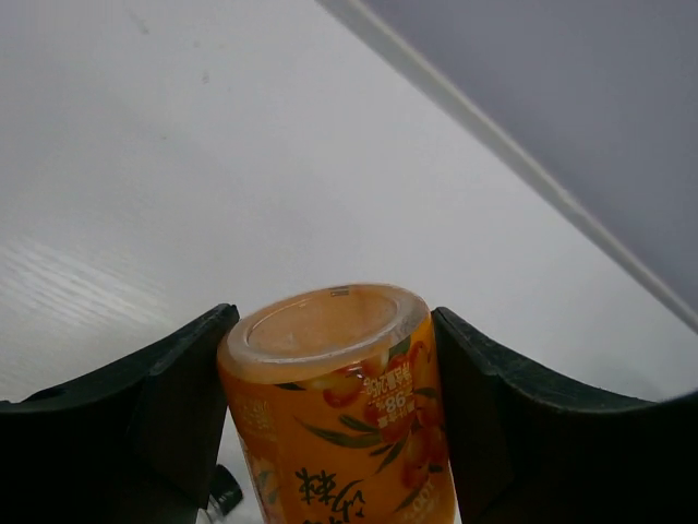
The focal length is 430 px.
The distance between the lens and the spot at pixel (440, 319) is 0.128 m.
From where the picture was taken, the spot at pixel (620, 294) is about 0.605 m away.
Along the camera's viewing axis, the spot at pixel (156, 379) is 0.086 m out.
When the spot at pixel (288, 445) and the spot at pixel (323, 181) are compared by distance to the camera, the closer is the spot at pixel (288, 445).
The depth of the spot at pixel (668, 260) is 0.591 m.
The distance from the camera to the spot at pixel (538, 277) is 0.515 m.
